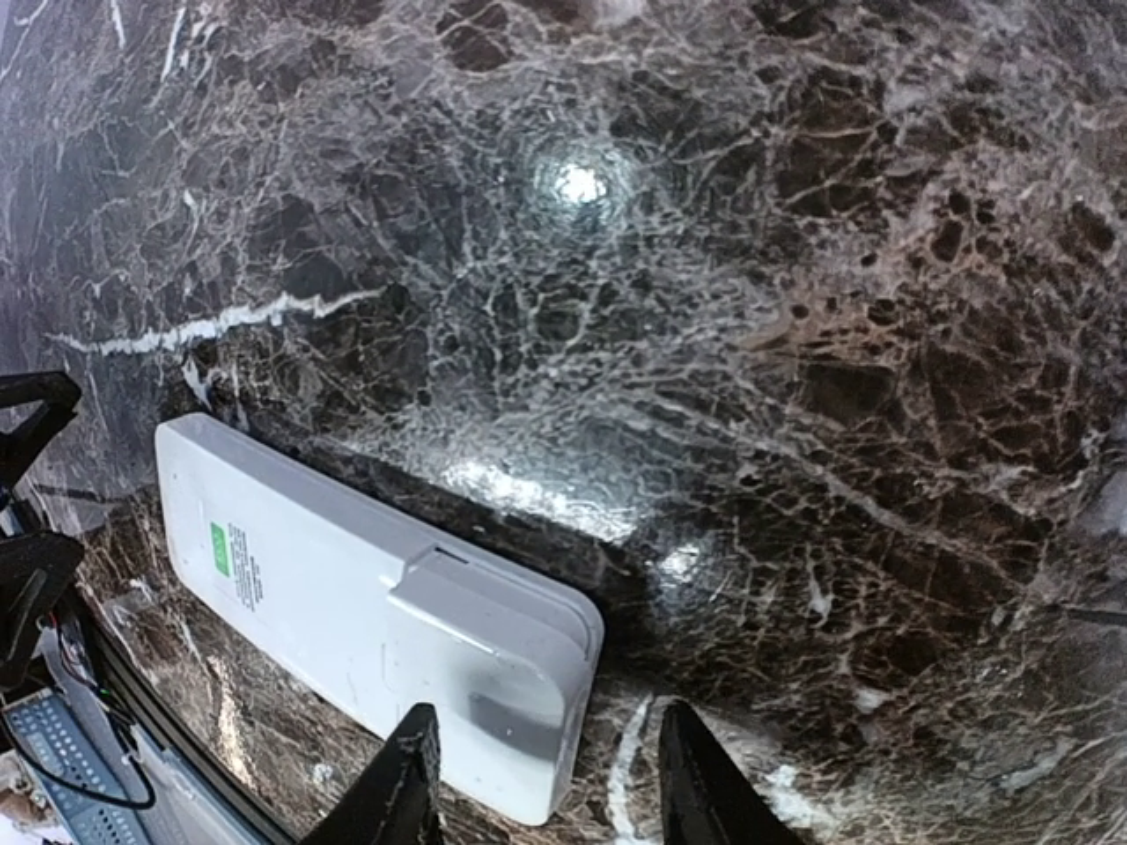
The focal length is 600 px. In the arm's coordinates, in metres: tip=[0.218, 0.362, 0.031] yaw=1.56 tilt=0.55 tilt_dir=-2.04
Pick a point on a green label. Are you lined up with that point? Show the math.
Green label: at (217, 532)
Where the gripper would land: (549, 730)
Gap right in the picture: about -0.099 m
Gap up in the picture: about 0.014 m
Picture right, in the arm's axes = (cos(yaw), sin(yaw)) = (cos(1.56), sin(1.56)) = (0.011, 1.000)
Picture up, in the arm's axes = (-sin(yaw), cos(yaw)) = (-1.000, 0.011)
Move = gap right * picture right + gap up * picture up = -0.099 * (0.011, 1.000) + 0.014 * (-1.000, 0.011) = (-0.015, -0.099) m
New position = tip + move = (0.218, 0.362) + (-0.015, -0.099) = (0.203, 0.263) m
Distance to move = sqrt((-0.015)^2 + (-0.099)^2) = 0.100 m
Lined up (within 0.02 m)? 0.100 >= 0.02, so no
